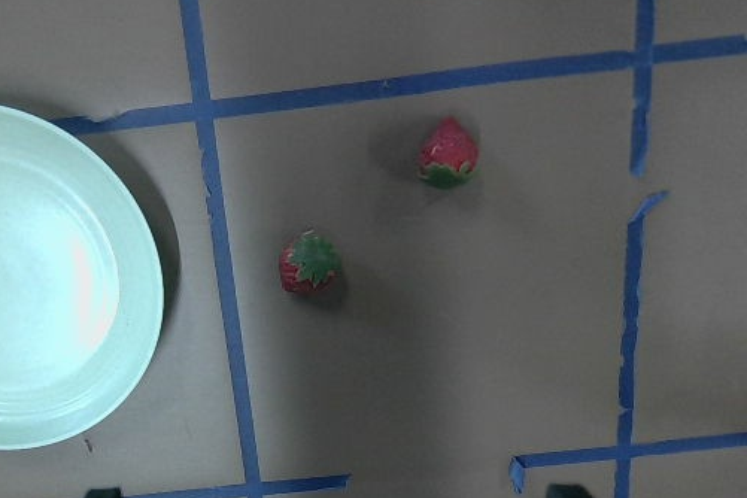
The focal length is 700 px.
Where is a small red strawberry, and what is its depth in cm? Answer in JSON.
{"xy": [451, 152], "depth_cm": 35.7}
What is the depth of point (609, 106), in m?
0.378
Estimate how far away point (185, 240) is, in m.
0.401
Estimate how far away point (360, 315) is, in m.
0.416
